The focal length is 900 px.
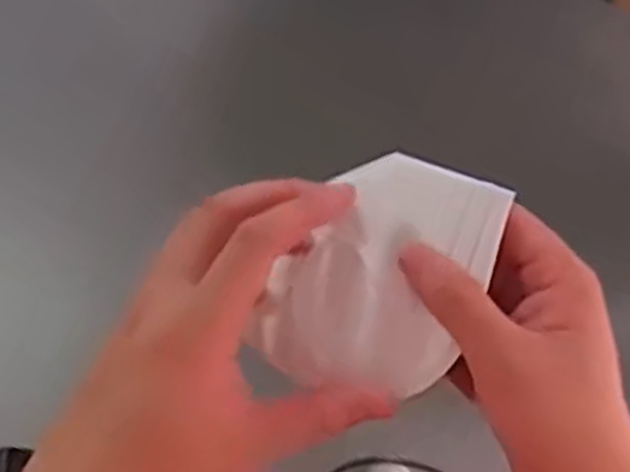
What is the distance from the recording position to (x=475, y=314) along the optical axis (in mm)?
365

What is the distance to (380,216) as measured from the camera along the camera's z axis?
39.8cm

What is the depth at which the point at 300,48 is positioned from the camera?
2.40 meters

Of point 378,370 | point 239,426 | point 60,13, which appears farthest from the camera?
point 60,13

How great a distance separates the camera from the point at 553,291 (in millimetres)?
369

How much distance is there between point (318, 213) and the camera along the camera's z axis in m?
0.37

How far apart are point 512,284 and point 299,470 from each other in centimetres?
42.2

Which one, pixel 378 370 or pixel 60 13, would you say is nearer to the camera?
pixel 378 370

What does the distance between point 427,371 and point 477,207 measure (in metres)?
0.07

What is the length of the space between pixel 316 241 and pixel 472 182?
0.08m

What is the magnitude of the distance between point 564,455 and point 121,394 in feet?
0.58

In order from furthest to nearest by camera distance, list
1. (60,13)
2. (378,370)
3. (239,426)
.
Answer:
(60,13) > (378,370) > (239,426)

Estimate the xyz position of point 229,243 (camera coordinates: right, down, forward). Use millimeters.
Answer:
(-33, 3, 357)

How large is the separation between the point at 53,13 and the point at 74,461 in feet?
6.16

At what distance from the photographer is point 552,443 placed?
360 mm

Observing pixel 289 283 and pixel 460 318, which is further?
pixel 289 283

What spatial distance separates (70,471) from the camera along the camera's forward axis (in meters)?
0.35

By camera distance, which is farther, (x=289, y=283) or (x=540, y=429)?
(x=289, y=283)

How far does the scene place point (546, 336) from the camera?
359mm

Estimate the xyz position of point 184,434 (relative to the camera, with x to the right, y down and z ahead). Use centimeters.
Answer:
(-4.8, 7.4, 34.4)

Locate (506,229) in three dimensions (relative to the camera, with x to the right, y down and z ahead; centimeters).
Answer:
(8.2, -0.3, 37.9)

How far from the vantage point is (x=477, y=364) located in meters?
0.37

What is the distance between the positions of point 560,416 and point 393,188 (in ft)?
0.40
